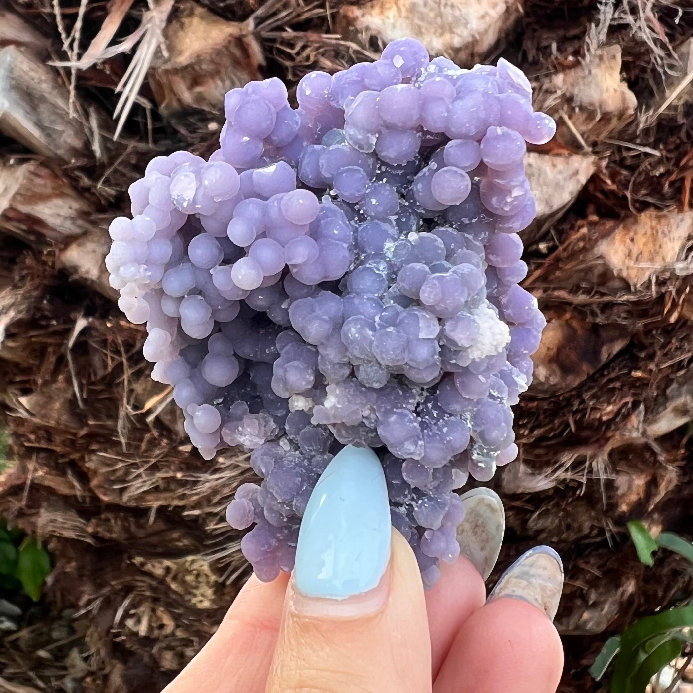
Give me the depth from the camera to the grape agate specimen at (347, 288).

Around 0.156 m.

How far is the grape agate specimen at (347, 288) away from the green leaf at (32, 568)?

Close to 0.154 m.

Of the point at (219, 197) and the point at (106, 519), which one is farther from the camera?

The point at (106, 519) is farther.

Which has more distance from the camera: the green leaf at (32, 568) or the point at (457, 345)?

The green leaf at (32, 568) is more distant.

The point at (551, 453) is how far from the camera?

Looks like 0.241 m.

